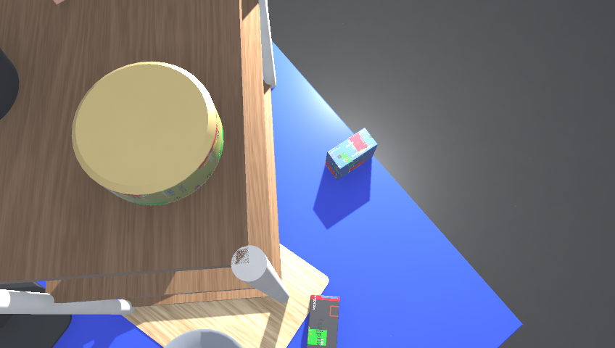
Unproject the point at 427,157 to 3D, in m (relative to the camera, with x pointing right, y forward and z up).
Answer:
(0.418, 1.631, 0.057)

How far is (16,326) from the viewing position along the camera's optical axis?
735 mm

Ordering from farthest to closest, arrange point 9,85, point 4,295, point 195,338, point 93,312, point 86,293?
point 195,338 > point 93,312 > point 86,293 > point 4,295 > point 9,85

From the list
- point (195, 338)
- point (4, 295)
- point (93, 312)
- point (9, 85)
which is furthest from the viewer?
point (195, 338)

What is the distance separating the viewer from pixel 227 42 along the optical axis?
330mm

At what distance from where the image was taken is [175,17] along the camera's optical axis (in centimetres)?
33.5

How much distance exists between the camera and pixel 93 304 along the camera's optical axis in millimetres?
604

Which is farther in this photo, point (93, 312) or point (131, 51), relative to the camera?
point (93, 312)

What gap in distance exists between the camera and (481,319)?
755 millimetres

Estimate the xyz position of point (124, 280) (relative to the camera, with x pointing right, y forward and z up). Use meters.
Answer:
(-0.202, 0.516, -0.117)

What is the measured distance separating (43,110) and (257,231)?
27.2cm

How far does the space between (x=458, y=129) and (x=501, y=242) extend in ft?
1.360

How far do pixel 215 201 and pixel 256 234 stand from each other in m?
0.241

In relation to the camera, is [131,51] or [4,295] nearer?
[131,51]

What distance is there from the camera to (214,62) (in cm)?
32.5

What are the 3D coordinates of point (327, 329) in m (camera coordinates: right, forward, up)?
(0.030, 0.710, -0.236)

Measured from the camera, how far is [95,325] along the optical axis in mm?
746

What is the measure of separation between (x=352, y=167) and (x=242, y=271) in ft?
1.743

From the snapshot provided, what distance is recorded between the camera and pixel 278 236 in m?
0.773

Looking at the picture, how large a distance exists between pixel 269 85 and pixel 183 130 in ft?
1.954

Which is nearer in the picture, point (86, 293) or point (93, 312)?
point (86, 293)

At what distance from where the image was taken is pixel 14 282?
0.291 meters

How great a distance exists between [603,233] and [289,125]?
4.181 feet
